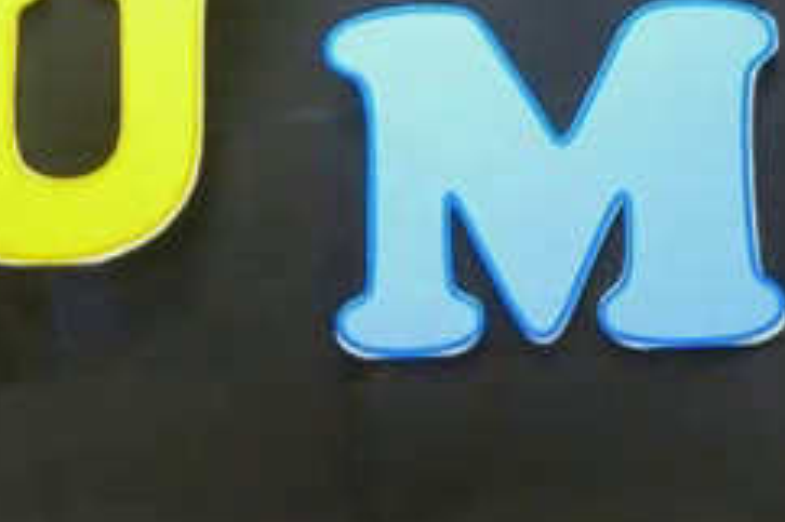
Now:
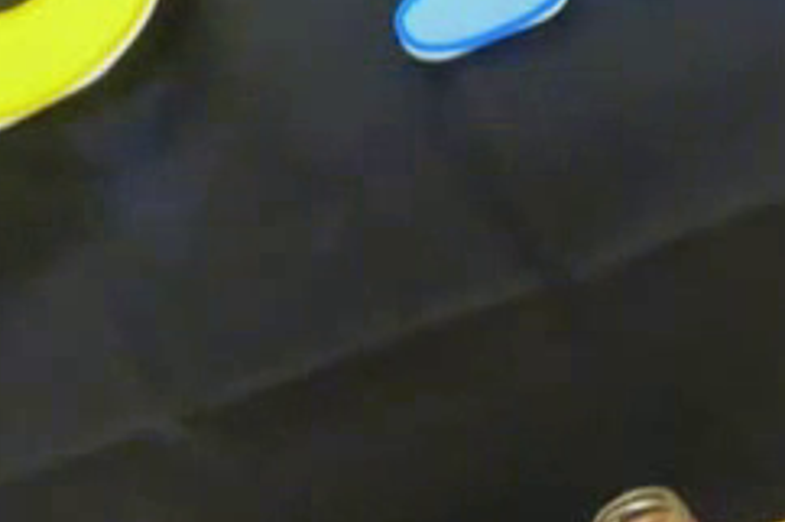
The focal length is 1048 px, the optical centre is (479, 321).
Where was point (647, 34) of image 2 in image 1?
[523, 390]
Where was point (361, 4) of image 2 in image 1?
[319, 289]
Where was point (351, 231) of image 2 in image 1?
[241, 450]
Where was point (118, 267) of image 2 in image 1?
[53, 408]
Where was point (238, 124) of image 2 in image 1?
[192, 340]
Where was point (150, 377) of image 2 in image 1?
[39, 499]
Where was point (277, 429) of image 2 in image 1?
out of view
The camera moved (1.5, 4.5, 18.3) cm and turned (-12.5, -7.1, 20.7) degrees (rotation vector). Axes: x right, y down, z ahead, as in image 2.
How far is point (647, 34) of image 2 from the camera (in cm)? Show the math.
Same point in image 1: (523, 390)
Lens distortion: too large to triangulate
Depth by eye ≈ 60.5 cm
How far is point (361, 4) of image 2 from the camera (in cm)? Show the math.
Same point in image 1: (319, 289)
Lens distortion: too large to triangulate
Depth by eye ≈ 62.2 cm
